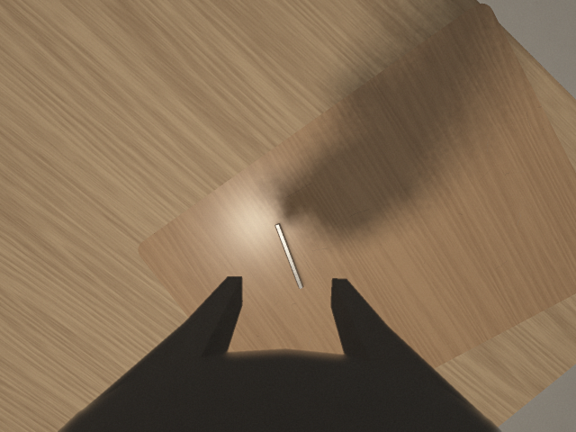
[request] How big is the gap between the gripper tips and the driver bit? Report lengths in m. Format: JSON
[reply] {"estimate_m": 0.097}
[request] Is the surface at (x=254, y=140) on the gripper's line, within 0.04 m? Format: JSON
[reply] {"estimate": false}
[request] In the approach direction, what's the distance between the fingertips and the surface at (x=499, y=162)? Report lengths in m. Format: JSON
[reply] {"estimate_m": 0.095}
